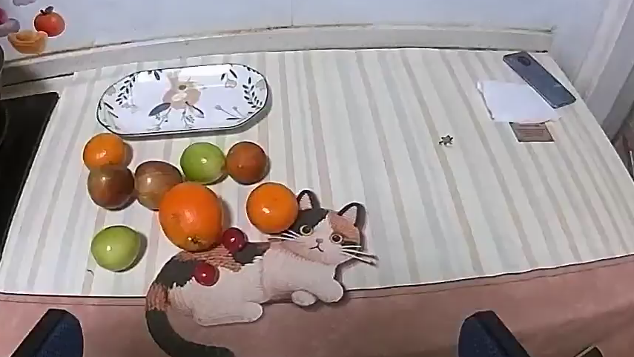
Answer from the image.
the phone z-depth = 74.3 centimeters
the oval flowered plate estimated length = 28.5 centimeters
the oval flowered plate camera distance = 71.3 centimeters
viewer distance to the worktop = 63.7 centimeters
